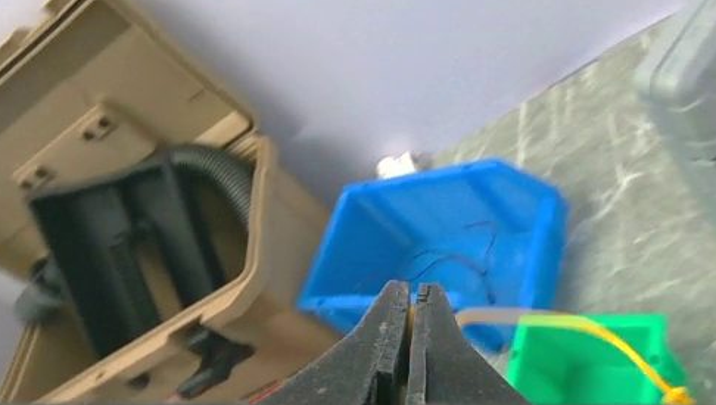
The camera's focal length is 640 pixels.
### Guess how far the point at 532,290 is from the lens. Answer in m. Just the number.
0.55

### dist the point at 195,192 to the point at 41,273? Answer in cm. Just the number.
26

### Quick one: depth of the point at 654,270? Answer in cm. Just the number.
54

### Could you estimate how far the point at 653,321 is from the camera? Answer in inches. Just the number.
17

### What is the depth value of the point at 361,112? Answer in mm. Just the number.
818

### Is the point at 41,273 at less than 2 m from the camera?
Yes

